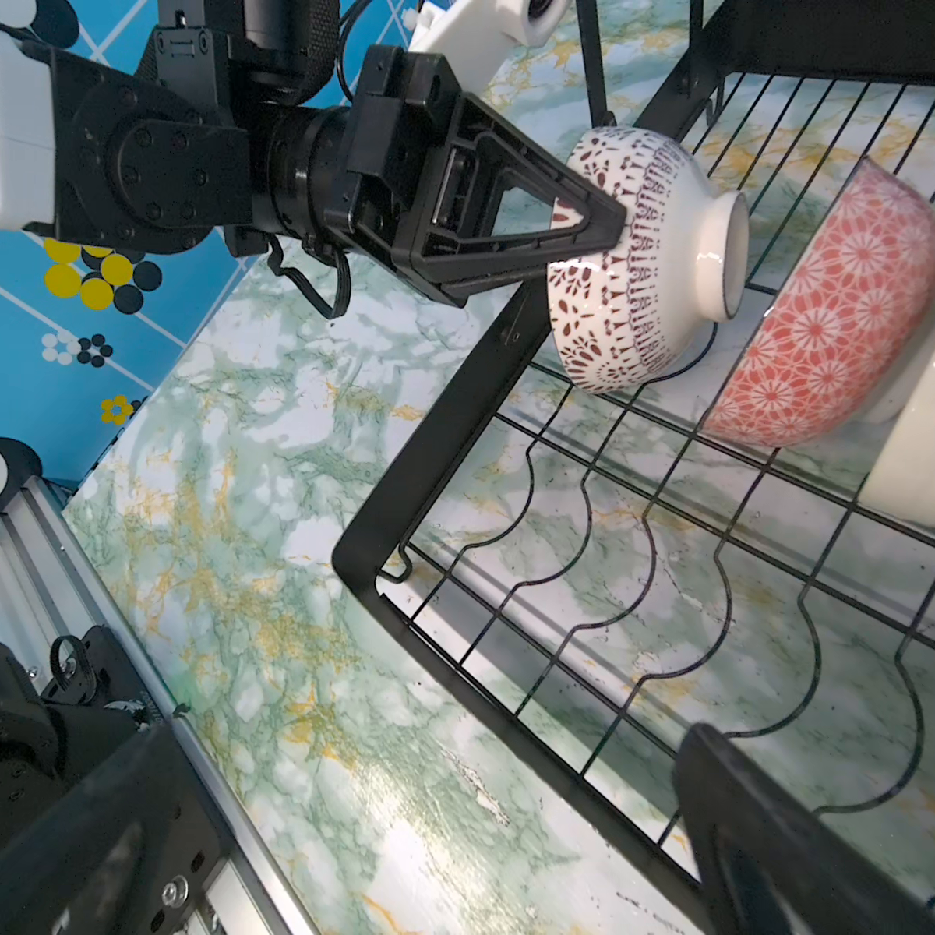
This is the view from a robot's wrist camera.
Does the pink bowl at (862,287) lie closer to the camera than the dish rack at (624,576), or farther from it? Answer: Closer.
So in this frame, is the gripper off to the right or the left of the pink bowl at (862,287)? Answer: Left.
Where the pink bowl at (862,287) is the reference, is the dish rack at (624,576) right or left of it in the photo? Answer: Left.
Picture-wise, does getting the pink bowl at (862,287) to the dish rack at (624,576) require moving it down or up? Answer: Down.
